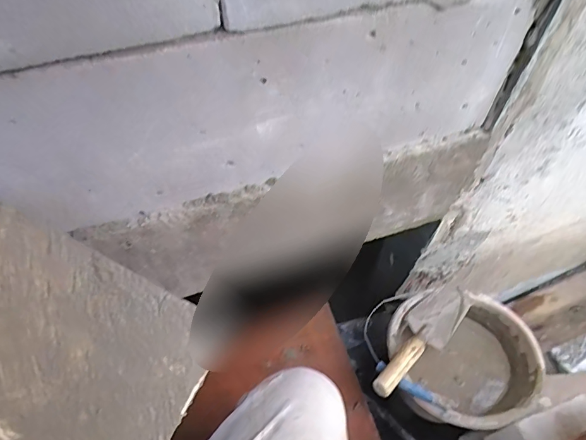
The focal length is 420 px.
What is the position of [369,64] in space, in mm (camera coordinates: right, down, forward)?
(77, -156, 417)

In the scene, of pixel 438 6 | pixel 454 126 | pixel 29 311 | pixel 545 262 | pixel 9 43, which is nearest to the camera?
pixel 9 43

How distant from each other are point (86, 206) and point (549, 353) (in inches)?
61.15

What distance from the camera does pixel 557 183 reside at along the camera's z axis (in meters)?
0.800

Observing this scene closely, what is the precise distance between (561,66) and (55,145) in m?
0.566

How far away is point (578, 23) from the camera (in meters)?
0.452

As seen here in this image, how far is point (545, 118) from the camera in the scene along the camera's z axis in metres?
0.587

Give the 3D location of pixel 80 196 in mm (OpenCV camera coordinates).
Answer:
(-215, -24, 420)

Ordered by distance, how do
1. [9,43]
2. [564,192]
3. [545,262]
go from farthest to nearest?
[545,262] → [564,192] → [9,43]

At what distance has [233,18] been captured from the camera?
334mm

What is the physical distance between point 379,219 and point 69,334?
0.451 metres

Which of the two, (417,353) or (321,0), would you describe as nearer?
(321,0)

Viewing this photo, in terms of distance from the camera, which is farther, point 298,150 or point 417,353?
point 417,353

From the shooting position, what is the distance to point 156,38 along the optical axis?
0.323 m

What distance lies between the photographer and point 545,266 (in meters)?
1.312

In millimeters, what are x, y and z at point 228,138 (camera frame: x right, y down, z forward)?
(-67, -85, 433)

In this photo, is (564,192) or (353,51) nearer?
(353,51)

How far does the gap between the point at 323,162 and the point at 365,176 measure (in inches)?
2.89

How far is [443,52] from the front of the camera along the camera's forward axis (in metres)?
0.435

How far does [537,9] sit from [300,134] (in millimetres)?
275

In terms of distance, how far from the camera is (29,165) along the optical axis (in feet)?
1.236

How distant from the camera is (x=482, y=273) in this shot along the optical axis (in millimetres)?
1117

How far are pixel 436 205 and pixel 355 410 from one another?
0.442 metres
